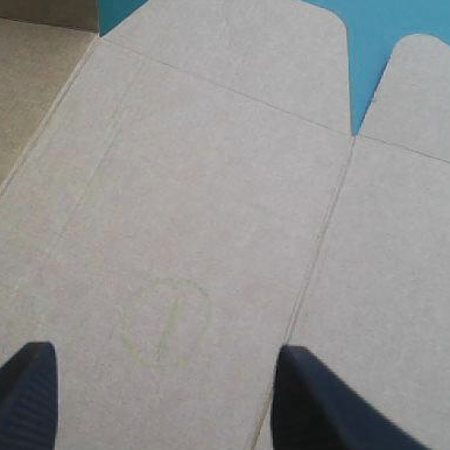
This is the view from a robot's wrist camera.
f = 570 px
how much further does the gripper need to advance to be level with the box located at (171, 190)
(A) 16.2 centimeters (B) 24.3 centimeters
(B) 24.3 centimeters
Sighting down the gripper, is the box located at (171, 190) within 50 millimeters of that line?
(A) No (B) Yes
(B) Yes
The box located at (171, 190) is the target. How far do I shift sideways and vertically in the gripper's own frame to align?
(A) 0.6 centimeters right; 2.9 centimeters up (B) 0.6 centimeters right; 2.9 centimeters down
(B) 0.6 centimeters right; 2.9 centimeters down
